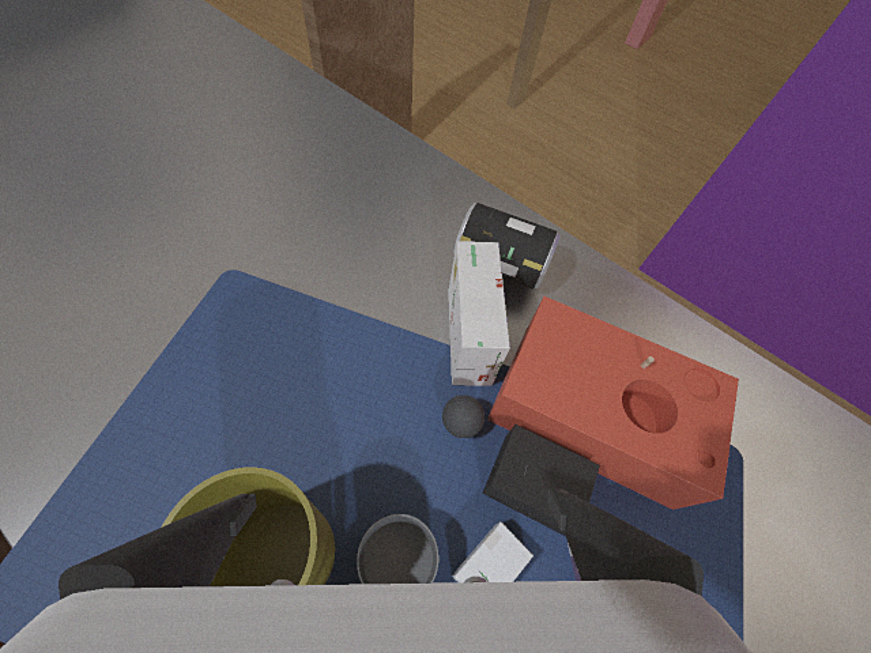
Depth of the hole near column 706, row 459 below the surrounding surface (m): 0.004 m
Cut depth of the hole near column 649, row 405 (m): 0.039 m
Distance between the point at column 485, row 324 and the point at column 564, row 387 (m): 0.092 m
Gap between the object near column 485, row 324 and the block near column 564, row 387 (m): 0.010 m
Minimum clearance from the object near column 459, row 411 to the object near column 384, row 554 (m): 0.086 m
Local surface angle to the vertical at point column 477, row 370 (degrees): 0 degrees
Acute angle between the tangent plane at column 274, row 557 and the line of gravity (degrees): 90 degrees
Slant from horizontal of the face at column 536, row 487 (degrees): 0 degrees
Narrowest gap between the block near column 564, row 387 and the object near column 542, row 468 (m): 0.008 m
